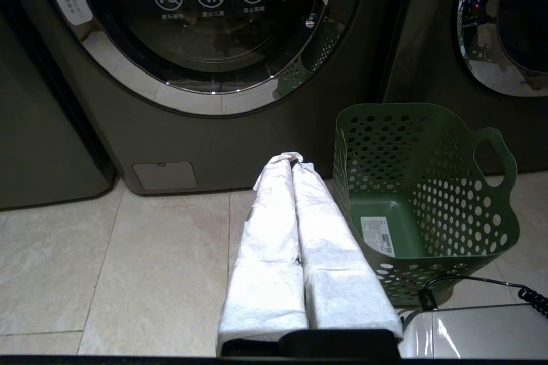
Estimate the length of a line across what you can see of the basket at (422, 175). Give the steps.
Real size ≈ 39.1 cm
Opposite edges: (382, 103), (475, 271)
Size in pixels = √((475 − 382)² + (271 − 103)²) = 192 px
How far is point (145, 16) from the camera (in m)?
0.593
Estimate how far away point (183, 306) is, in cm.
78.2
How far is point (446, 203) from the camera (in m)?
0.737
